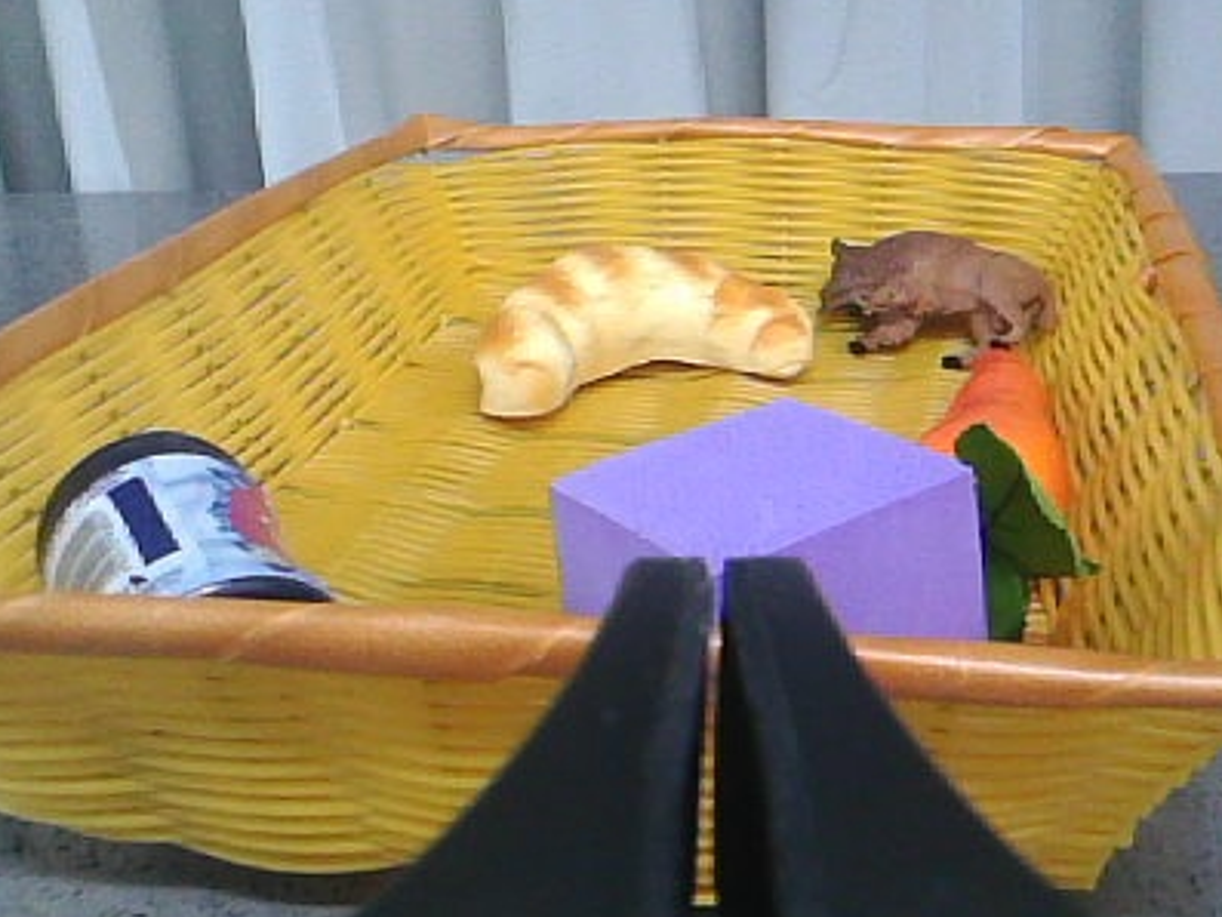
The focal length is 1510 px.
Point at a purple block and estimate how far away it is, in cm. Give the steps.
Location: (786, 515)
Endpoints: (555, 496), (981, 528)
Apparent span = √((981 − 555)² + (528 − 496)²) = 427 px
Physical span ≈ 8.3 cm
Depth = focal length × physical span ÷ apparent span = 1510 × 8.3 ÷ 427 = 29.4 cm
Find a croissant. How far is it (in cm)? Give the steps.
Location: (638, 321)
Endpoints: (478, 345), (791, 297)
Apparent span = √((791 − 478)² + (345 − 297)²) = 317 px
Physical span ≈ 10.5 cm
Depth = focal length × physical span ÷ apparent span = 1510 × 10.5 ÷ 317 = 50.0 cm
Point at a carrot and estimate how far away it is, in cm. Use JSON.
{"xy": [1001, 444], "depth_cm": 29.4}
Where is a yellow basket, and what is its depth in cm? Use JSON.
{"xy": [112, 629], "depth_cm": 23.1}
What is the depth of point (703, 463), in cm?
30.2
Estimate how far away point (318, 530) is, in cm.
40.9
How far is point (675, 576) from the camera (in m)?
0.11
